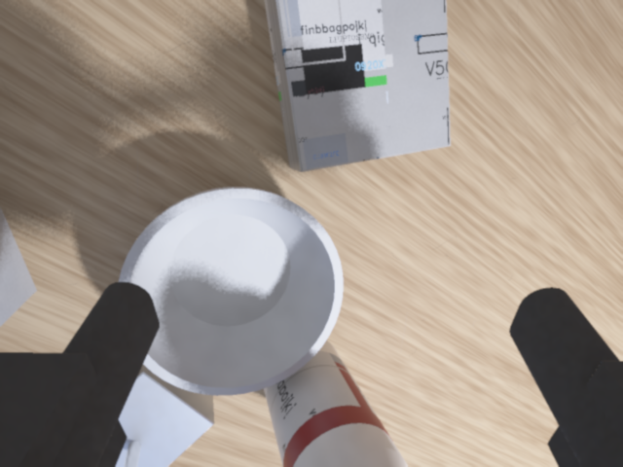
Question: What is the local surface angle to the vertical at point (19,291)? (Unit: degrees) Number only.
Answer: 0

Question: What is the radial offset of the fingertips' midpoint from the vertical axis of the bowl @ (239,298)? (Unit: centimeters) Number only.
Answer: 3

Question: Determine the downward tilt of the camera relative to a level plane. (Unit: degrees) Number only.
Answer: 68

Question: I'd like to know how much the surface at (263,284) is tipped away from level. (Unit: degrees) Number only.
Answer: 0

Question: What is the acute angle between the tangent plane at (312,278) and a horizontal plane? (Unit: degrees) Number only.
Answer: 63

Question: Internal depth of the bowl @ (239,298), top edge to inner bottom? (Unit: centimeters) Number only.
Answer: 3

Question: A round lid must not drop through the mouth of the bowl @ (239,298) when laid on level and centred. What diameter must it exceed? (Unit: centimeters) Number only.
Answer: 8

